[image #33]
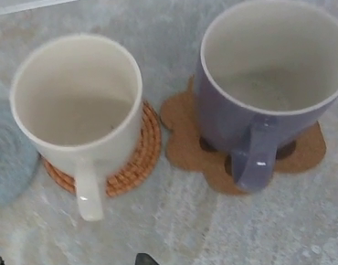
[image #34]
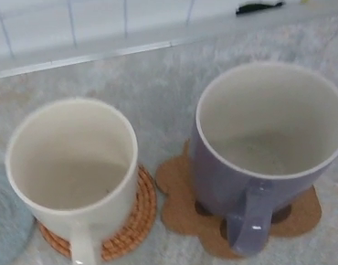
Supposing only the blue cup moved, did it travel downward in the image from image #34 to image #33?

no

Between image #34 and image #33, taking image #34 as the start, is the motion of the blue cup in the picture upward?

yes

